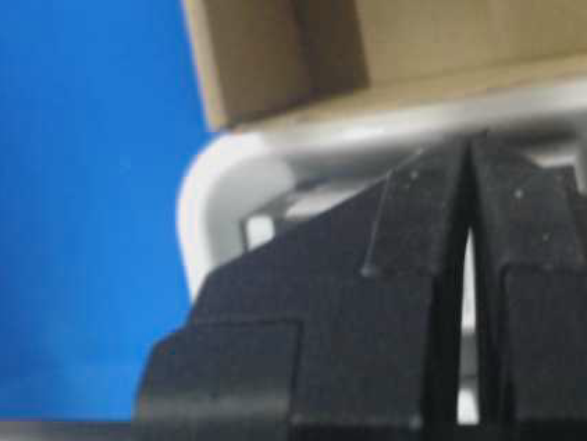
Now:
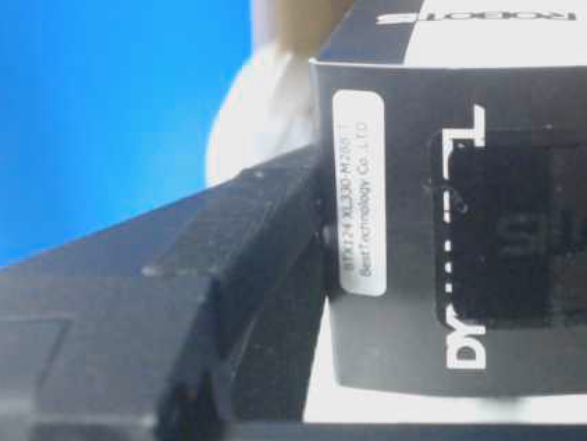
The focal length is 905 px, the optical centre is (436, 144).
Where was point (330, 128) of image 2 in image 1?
moved
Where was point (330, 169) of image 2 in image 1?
moved
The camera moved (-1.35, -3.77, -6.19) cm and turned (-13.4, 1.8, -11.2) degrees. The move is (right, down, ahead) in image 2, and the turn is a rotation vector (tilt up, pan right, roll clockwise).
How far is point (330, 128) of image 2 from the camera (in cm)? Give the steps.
Same point in image 1: it moved, so can't triangulate
Depth ≈ 13.5 cm
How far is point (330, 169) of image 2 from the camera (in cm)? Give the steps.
Same point in image 1: it moved, so can't triangulate
Depth ≈ 13.7 cm
